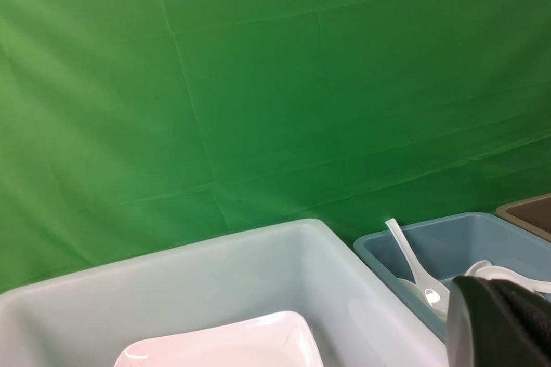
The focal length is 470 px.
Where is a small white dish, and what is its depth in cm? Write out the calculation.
Location: (265, 341)
Opposite edges: (147, 339), (313, 339)
Size in pixels = 313 - 147 = 166 px
Actual size ≈ 21.5 cm
Distance from the camera = focal length · actual size / size in pixels = 470 · 21.5 / 166 = 60.9 cm
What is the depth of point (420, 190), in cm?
71.2
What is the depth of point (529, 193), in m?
0.778
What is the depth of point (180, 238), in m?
0.622
